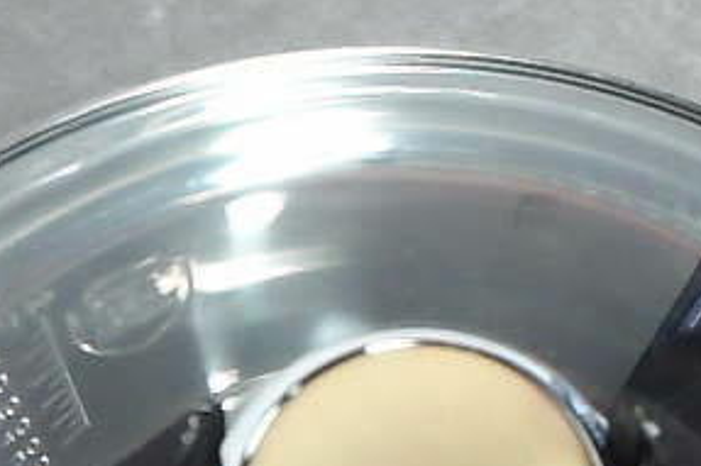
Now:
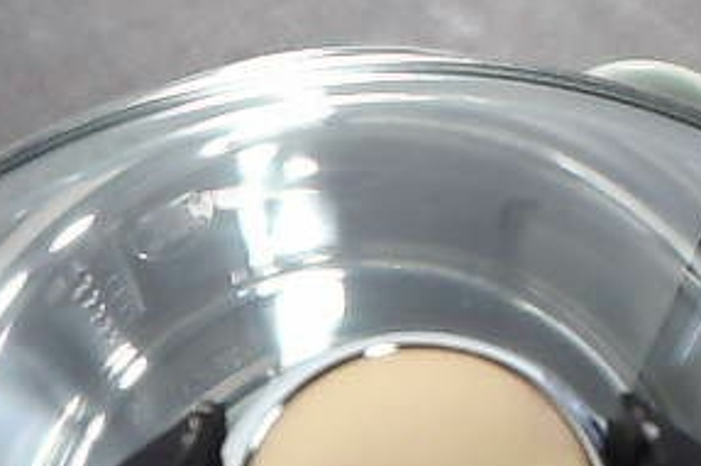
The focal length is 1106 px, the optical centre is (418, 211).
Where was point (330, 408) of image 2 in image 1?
moved
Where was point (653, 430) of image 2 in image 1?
on the gripper
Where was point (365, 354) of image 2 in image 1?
moved
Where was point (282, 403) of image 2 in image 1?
moved
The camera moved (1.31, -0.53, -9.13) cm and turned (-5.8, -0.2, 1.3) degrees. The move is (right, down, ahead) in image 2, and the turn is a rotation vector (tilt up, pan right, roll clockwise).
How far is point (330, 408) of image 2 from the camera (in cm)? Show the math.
Match in image 1: it moved, so can't triangulate
Depth by eye ≈ 11.1 cm
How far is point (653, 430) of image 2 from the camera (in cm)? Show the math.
Match in image 1: it moves with the camera, so can't triangulate
Depth by eye ≈ 11.9 cm
